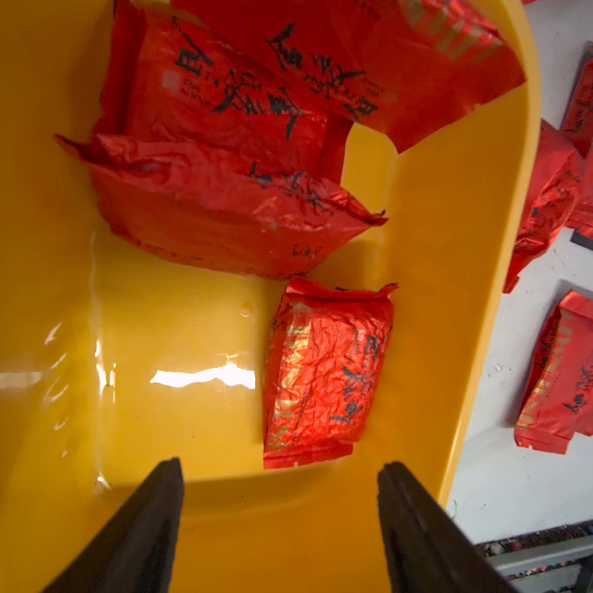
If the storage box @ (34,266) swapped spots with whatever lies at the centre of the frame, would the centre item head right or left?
Left.
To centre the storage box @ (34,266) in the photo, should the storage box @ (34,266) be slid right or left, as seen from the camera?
Right.
